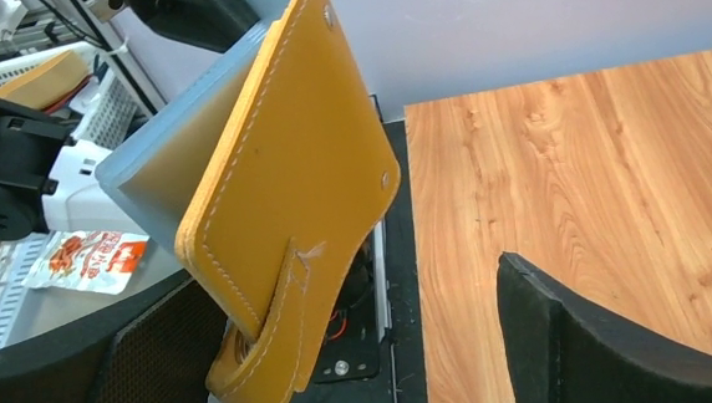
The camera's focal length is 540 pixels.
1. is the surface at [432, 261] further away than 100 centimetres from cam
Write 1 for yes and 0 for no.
0
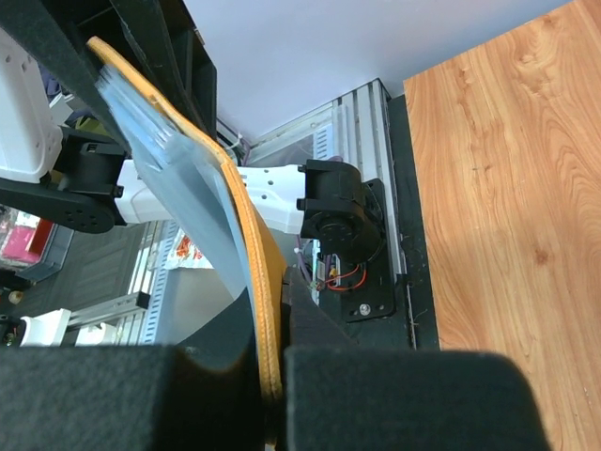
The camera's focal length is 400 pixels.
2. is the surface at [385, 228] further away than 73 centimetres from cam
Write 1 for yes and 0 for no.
0
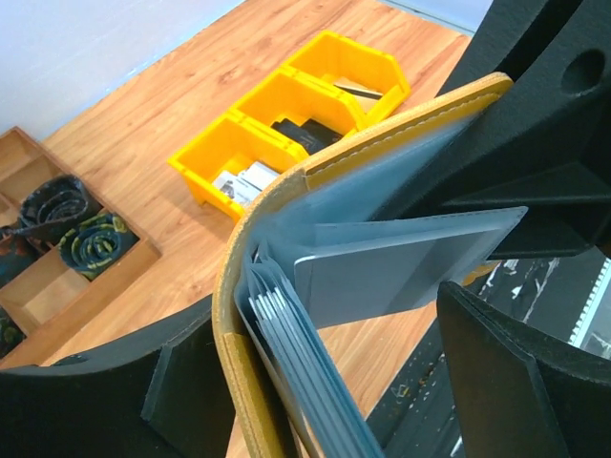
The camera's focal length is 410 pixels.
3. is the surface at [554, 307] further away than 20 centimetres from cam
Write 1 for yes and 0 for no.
1
